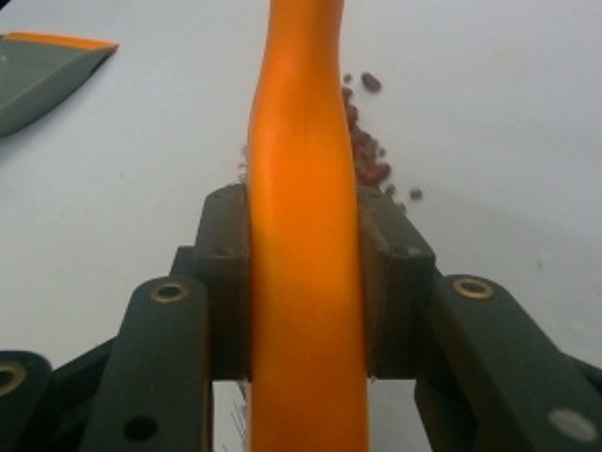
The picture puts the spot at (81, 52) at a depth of 37.2 centimetres.
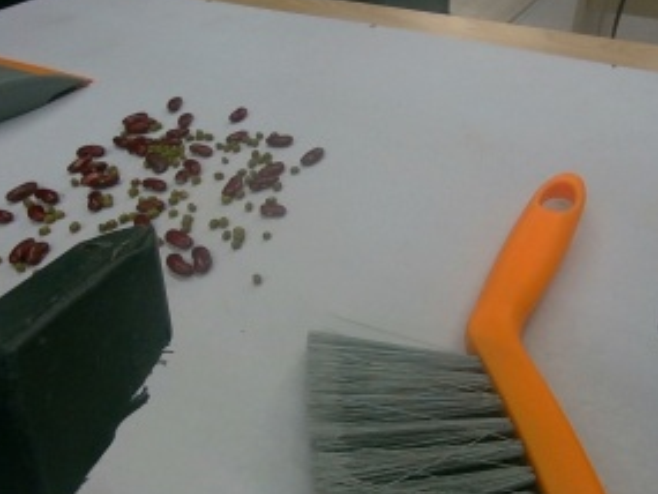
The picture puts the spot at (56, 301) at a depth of 6.5 centimetres.
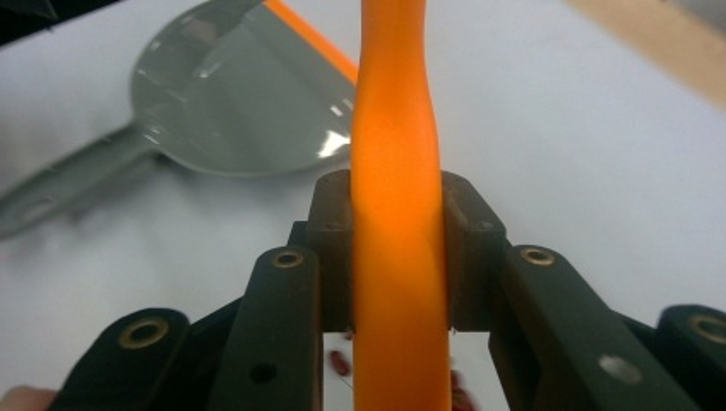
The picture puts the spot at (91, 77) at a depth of 29.7 centimetres.
